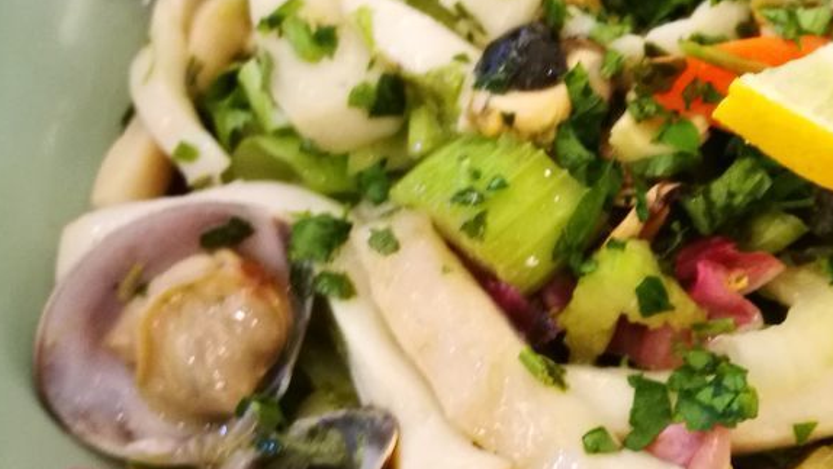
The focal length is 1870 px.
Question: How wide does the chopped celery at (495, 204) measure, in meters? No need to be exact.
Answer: 0.03m

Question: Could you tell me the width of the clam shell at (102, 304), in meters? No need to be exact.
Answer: 0.04m

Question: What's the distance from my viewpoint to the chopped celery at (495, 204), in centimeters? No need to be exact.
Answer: 30cm

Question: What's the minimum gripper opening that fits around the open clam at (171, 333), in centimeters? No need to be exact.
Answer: 5cm

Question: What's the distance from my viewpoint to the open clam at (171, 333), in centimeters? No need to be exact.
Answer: 31cm

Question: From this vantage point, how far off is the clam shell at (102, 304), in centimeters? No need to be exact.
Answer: 32cm

